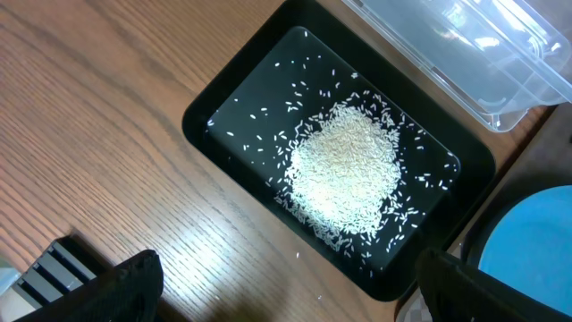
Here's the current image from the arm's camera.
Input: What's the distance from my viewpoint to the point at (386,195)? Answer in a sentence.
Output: The distance between the camera and the point at (386,195) comes out to 31.2 centimetres.
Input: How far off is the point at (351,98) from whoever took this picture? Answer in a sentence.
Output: The point at (351,98) appears at a camera distance of 31.8 centimetres.
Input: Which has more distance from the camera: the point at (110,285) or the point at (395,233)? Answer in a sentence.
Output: As for the point at (395,233) and the point at (110,285), the farther away is the point at (395,233).
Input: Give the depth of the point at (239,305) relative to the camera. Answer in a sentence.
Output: The estimated depth of the point at (239,305) from the camera is 30.2 centimetres.
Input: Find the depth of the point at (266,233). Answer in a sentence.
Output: From the lens, the point at (266,233) is about 30.7 centimetres away.
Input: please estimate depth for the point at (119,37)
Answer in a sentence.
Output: From the viewpoint of this photo, the point at (119,37) is 31.2 centimetres away.
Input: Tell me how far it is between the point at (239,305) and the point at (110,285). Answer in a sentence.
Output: The vector from the point at (239,305) to the point at (110,285) has a length of 26.2 centimetres.
